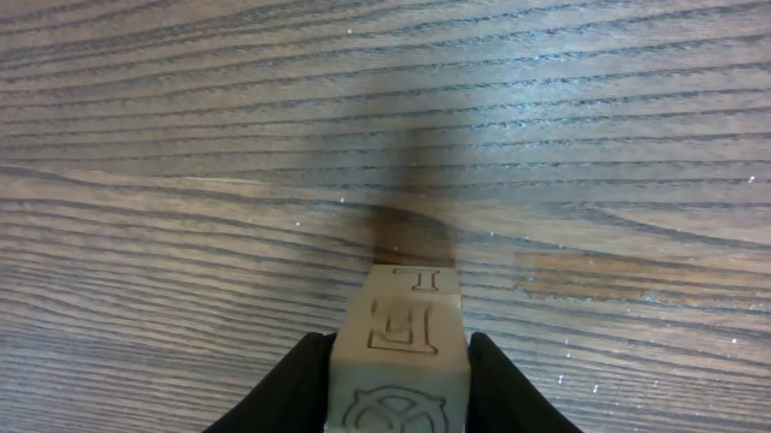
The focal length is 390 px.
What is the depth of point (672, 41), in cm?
12.2
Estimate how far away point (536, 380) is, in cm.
14.6
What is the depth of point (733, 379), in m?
0.137
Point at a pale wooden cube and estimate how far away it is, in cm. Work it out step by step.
Location: (400, 371)
Endpoints: (330, 362), (468, 362)
Size in pixels = 468 - 330 = 138 px
Real size ≈ 2.8 cm
Depth = focal length · real size / size in pixels = 390 · 2.8 / 138 = 7.9 cm
